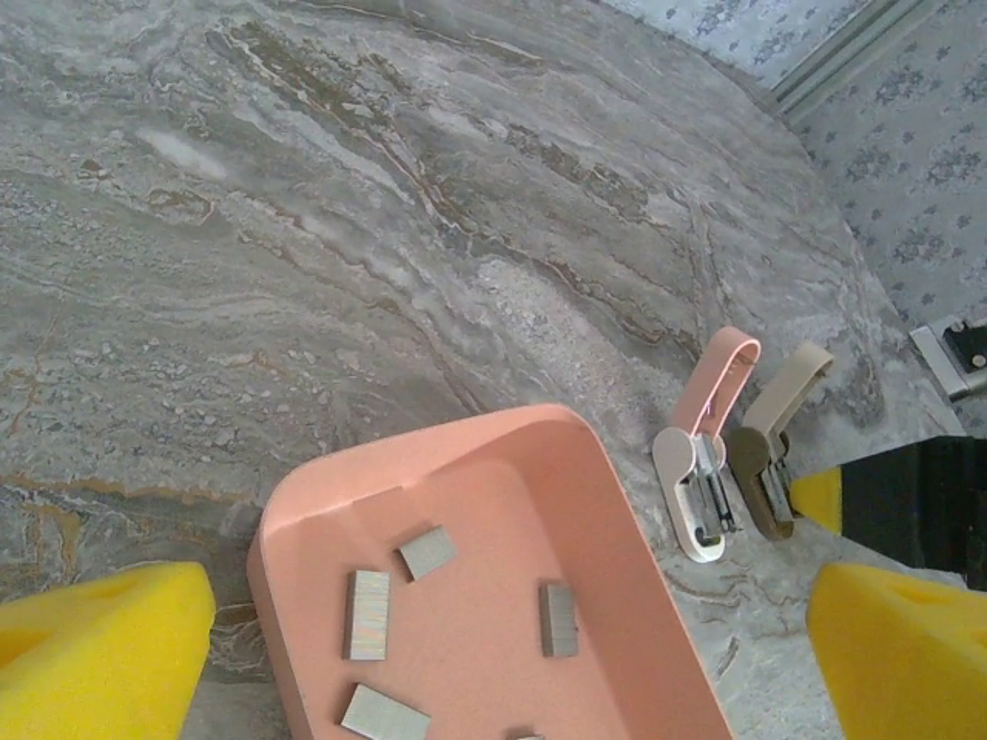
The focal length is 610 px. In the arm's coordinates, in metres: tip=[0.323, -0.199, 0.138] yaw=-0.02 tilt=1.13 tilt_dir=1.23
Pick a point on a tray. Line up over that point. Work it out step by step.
Tray: pixel (309, 509)
Where the gripper would land: (286, 678)
Offset right in the image ~ -0.005 m, after correcting for the viewing angle (in raw pixels, the point is right of the landing spot)
Offset up in the image ~ 0.049 m
Image right, in the arm's axes = (cos(yaw), sin(yaw)) = (cos(-0.02), sin(-0.02)) = (1.000, -0.020)
Image up, in the arm's axes = (-sin(yaw), cos(yaw)) = (0.020, 1.000)
Move = offset right * image right + offset up * image up = -0.005 * (1.000, -0.020) + 0.049 * (0.020, 1.000) = (-0.004, 0.049) m
New position = tip + move = (0.323, -0.199) + (-0.004, 0.049) = (0.319, -0.150) m
Length of the move = sqrt((-0.004)**2 + 0.049**2) = 0.049 m
Lined up before the move (within 0.02 m)? 0.049 >= 0.02, so no
